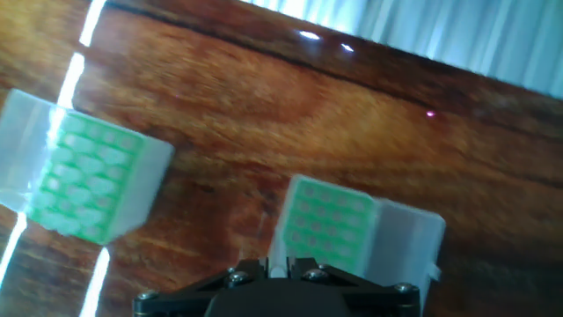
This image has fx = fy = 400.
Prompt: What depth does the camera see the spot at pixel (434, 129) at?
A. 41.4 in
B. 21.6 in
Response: B

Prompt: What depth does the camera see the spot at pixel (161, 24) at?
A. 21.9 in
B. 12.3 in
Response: A

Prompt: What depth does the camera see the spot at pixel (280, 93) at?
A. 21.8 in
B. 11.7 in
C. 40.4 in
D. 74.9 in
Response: A

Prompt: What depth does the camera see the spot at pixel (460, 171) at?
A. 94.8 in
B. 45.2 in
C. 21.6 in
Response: C

